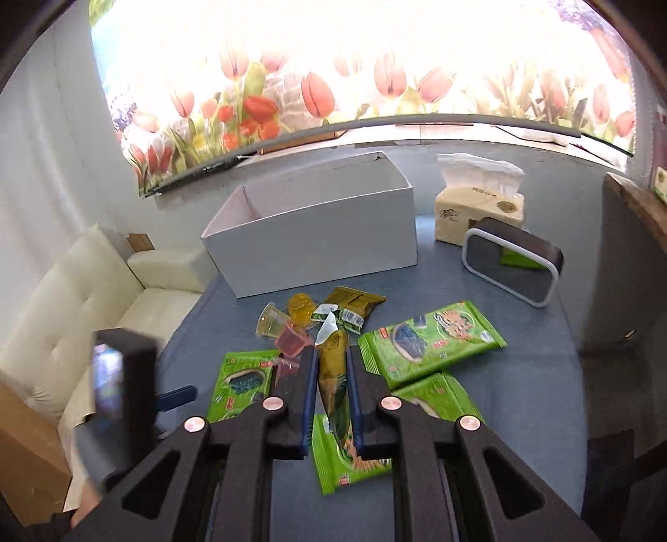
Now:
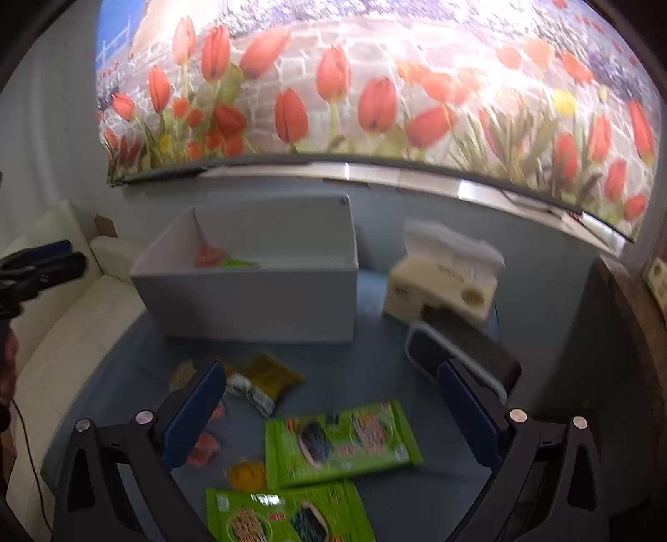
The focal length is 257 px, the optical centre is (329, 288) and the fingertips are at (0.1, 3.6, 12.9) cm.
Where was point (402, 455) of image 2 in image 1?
[488, 338]
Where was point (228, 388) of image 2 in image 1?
[315, 317]
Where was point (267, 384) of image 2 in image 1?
[352, 305]
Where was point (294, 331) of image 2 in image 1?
[365, 261]
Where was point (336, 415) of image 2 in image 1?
[422, 317]
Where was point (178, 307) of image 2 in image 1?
[252, 259]
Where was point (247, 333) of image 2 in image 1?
[317, 275]
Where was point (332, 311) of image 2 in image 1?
[397, 233]
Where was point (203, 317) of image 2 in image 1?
[273, 267]
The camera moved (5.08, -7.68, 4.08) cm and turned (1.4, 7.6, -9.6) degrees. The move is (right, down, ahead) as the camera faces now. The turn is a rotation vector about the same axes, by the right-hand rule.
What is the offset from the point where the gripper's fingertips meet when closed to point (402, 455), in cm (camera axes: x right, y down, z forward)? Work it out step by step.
Match in image 1: (488, 338)
Lens distortion: too large to triangulate
Depth by eye ≈ 19.7 cm
Right of the camera ≈ 6.9 cm
Down from the camera ≈ 15.7 cm
From the fingertips = (right, down, depth) - fingertips = (6.9, 15.7, 19.7) - (0.1, 3.6, 12.9) = (6.8, 12.1, 6.8) cm
Between the fingers? no
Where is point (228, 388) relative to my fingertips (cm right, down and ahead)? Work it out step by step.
Match in image 1: (315, 317)
Lens distortion: too large to triangulate
Depth by eye ≈ 26.4 cm
Right of the camera ≈ -11.6 cm
Down from the camera ≈ 11.6 cm
From the fingertips = (right, down, depth) - fingertips = (-11.6, 11.6, 26.4) - (0.1, 3.6, 12.9) = (-11.7, 8.0, 13.5) cm
Between the fingers? no
